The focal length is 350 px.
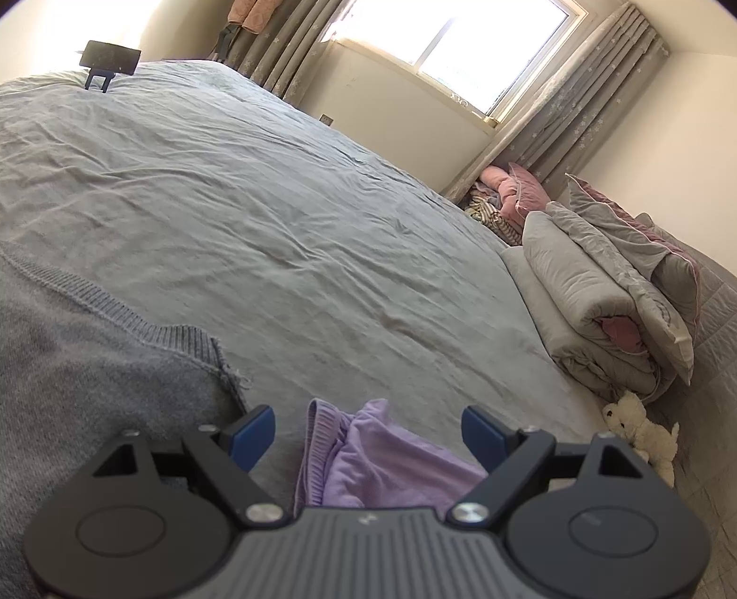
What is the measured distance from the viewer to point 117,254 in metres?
0.284

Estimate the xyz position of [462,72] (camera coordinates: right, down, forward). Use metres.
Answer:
(0.671, -1.643, 2.094)

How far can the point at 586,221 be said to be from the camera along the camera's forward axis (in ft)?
3.178

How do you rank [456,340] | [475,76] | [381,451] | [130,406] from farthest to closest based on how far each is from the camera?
1. [475,76]
2. [456,340]
3. [381,451]
4. [130,406]

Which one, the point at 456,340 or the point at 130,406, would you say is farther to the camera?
the point at 456,340

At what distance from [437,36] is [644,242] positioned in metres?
2.059

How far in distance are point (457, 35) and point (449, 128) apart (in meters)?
0.752

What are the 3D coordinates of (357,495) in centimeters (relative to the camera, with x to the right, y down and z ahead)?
(-0.8, 14.1, 22.8)

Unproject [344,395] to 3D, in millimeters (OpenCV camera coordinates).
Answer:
(-23, 91, 330)

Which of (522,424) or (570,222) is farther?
(570,222)

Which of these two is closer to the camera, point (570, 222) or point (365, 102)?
point (570, 222)

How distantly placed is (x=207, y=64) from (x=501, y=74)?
2.006 meters

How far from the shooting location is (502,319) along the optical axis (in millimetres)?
751

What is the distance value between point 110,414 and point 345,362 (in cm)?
28.4

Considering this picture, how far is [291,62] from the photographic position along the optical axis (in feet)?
6.230

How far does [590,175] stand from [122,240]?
265.5 centimetres

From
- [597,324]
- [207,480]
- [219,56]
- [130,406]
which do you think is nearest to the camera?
[207,480]

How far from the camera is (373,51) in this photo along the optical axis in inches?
76.96

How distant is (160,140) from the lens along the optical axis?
1.648 ft

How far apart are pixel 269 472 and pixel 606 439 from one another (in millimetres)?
222

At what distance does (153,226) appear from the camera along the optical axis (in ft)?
1.123

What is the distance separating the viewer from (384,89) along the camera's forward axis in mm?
2093

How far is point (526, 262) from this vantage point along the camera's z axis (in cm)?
107.1
